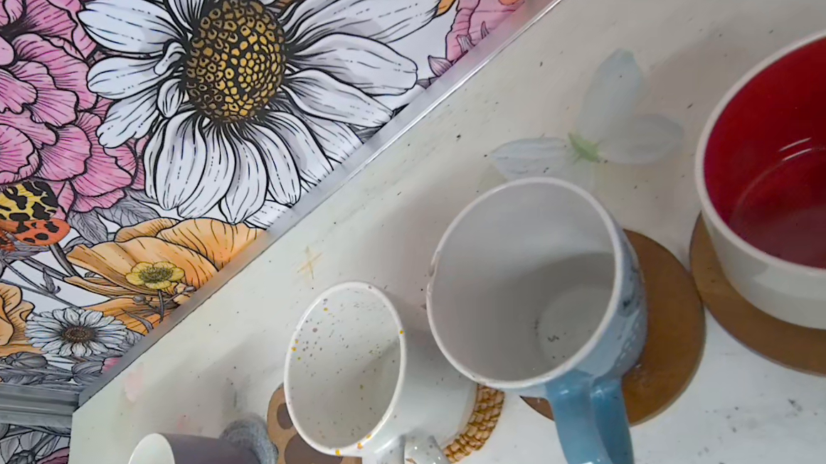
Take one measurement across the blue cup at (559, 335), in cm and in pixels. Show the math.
True span ≈ 6.5 cm
Endpoints: (506, 391), (635, 256)
Span in the image = √((635 - 506)² + (391 - 256)²) = 187 px
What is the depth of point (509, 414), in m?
0.299
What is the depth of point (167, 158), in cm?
44.4
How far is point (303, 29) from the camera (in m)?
0.373
